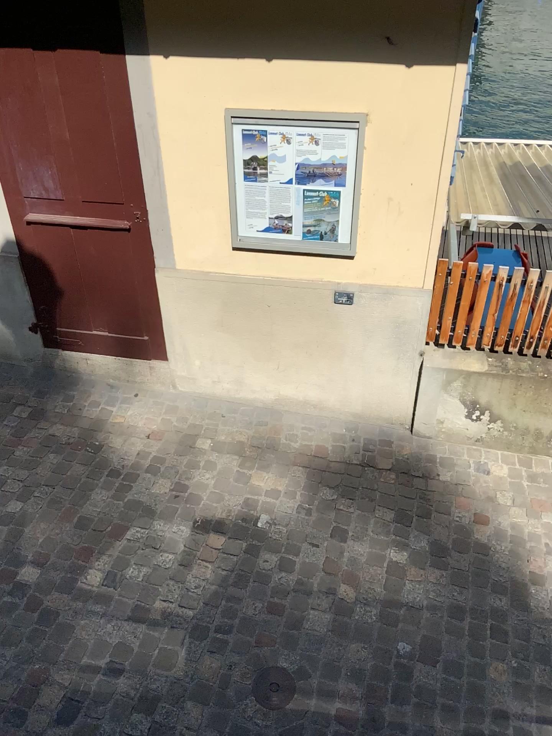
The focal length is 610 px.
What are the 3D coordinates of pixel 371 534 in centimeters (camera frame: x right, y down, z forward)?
(52, 94, 339)

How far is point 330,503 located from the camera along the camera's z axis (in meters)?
3.56

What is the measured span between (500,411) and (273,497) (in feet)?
4.88

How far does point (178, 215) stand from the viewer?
3.47m

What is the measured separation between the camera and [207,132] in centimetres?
317

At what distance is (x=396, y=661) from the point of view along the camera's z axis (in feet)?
9.17

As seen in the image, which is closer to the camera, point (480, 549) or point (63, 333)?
point (480, 549)

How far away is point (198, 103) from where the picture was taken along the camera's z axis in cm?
309

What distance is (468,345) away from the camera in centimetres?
362

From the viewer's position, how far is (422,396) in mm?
3789

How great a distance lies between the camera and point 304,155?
3139mm

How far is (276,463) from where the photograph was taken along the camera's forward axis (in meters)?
3.80

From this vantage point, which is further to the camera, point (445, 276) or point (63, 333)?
point (63, 333)

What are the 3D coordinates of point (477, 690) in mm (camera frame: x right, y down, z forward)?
(884, 1431, 2701)

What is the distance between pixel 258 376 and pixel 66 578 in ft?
5.43

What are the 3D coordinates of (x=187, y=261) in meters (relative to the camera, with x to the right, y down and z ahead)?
(-0.53, -0.62, 3.62)

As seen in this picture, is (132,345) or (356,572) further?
(132,345)

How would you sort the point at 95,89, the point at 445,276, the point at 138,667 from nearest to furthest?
the point at 138,667 → the point at 95,89 → the point at 445,276

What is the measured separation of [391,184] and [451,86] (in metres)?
0.53

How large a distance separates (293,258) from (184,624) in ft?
6.55

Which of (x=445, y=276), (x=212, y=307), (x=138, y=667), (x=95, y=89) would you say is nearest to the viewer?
(x=138, y=667)

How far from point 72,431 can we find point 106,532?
87 cm

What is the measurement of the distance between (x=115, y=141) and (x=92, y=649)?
255cm
